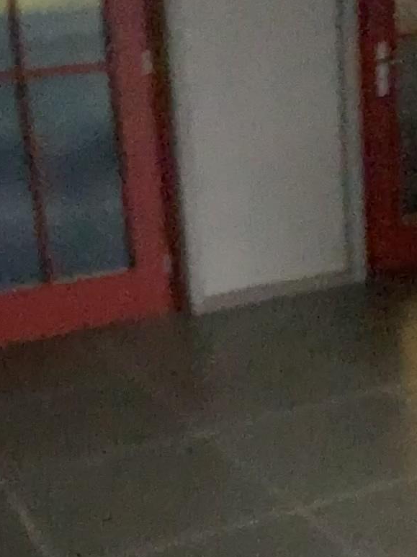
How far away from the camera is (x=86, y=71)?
4.91m

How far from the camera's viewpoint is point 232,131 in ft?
16.5

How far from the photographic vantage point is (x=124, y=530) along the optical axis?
315 cm

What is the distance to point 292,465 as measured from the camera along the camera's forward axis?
3.49m

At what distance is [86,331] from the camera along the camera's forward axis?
194 inches

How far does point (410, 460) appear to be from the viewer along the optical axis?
3449mm

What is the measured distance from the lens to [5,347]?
4814mm

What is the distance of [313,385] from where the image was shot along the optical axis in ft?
13.6
